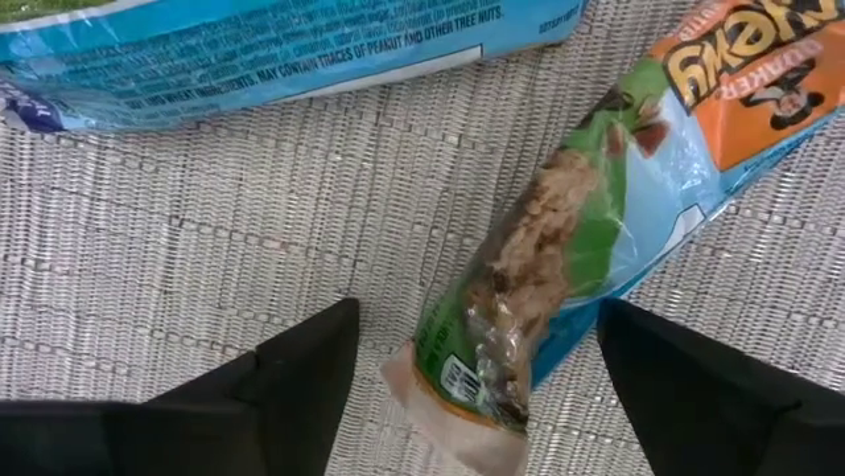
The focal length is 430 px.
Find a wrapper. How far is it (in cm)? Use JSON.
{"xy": [732, 91], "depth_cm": 9.1}
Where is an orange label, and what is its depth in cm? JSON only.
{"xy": [753, 54], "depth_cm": 9.0}
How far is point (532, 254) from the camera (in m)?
0.093
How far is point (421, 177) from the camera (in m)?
0.110
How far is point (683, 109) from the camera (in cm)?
9.1
